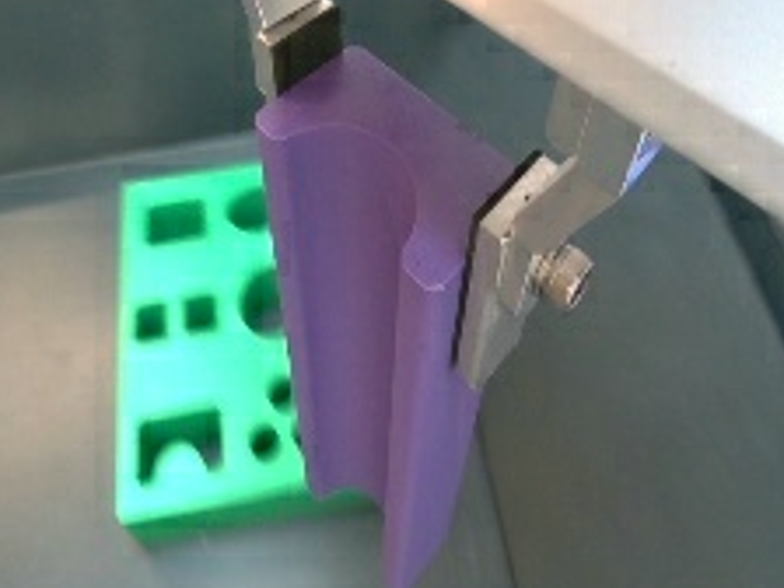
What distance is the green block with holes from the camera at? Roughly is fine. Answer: Somewhere near 420 millimeters.
